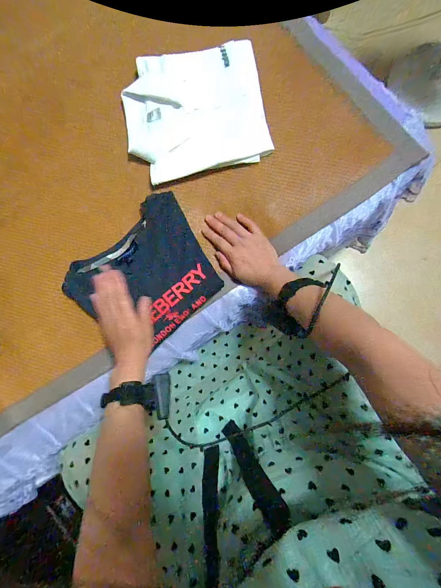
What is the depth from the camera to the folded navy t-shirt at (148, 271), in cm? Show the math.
Edge pixels: (63, 294), (175, 196)
Physical size parallel to the image plane: about 27.5 cm
Size in the image = sqrt((175 - 63)^2 + (294 - 196)^2) = 149 px
Focal length: about 280 px
Distance from the camera = focal length * physical size / size in the image = 280 * 27.5 / 149 = 51.7 cm
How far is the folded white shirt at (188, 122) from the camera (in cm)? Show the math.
Edge pixels: (125, 127), (262, 97)
Physical size parallel to the image plane: about 26.4 cm
Size in the image = sqrt((262 - 125)^2 + (127 - 97)^2) = 140 px
Distance from the camera = focal length * physical size / size in the image = 280 * 26.4 / 140 = 52.8 cm
